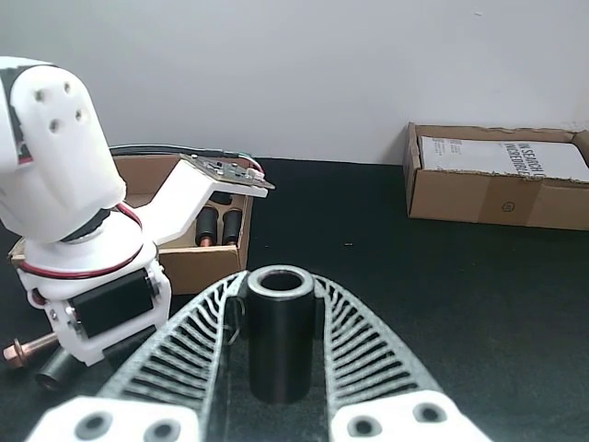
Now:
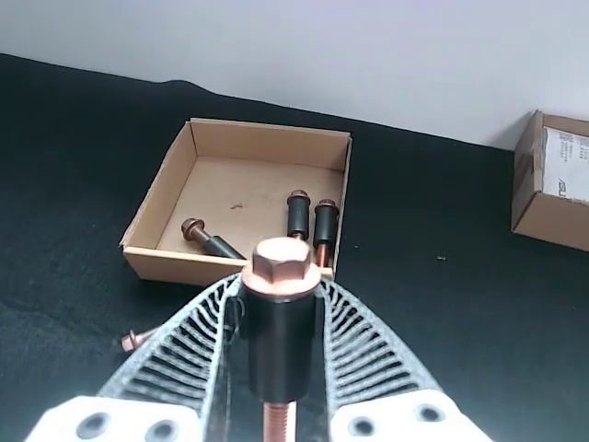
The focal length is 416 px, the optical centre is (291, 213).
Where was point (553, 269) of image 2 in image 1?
[449, 239]
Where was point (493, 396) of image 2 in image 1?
[411, 343]
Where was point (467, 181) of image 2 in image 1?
[364, 189]
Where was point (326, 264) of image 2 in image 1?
[234, 255]
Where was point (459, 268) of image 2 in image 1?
[365, 249]
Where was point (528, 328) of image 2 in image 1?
[435, 285]
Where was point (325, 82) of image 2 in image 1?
[227, 122]
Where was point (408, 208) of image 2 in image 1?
[314, 212]
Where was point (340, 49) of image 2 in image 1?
[236, 88]
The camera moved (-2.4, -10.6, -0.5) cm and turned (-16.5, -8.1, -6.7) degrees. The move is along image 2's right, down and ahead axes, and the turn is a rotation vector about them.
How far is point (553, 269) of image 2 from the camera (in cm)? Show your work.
Match in image 1: (449, 239)
Lens distortion: small
With the camera's turn undone = (449, 239) rotated by (16.5, 8.1, 6.7) degrees = (527, 139)
Parallax in y = 139 - 269 = -130 px
Pixels from centre = 139 - 213 = -74 px
Depth = (focal length × move down - pixels from centre × move ahead) / parallax = (416 × (-10.6) - (-74) × (-0.5)) / (-130) = (-4409.6 - 37) / (-130) = -4446.6 / (-130) = 34.2 cm
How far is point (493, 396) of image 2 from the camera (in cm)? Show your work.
Match in image 1: (411, 343)
Lens distortion: small
With the camera's turn undone = (411, 343) rotated by (16.5, 8.1, 6.7) degrees = (461, 239)
Parallax in y = 239 - 396 = -157 px
Pixels from centre = 239 - 213 = 26 px
Depth = (focal length × move down - pixels from centre × move ahead) / parallax = (416 × (-10.6) - 26 × (-0.5)) / (-157) = (-4409.6 - (-13)) / (-157) = -4396.6 / (-157) = 28.0 cm
